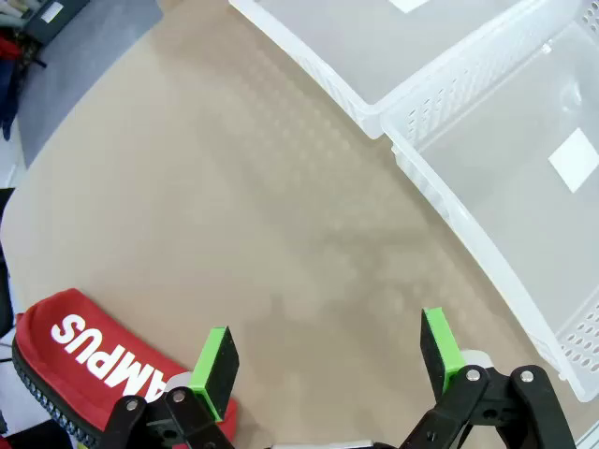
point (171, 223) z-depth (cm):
27.8
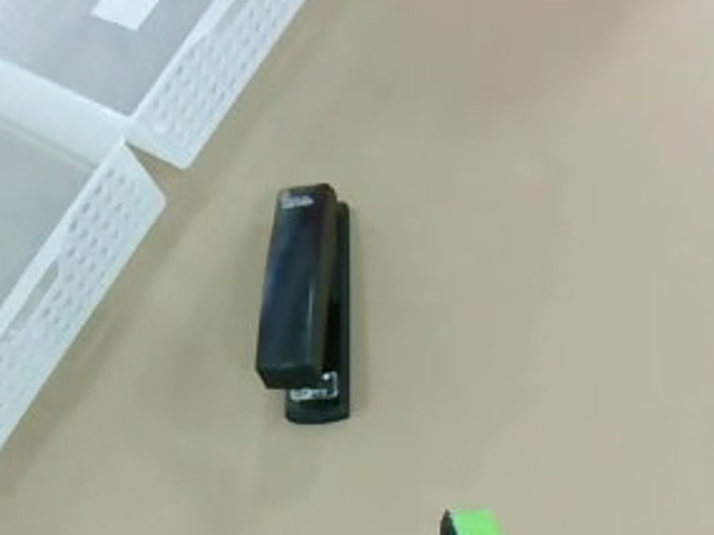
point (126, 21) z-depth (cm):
61.0
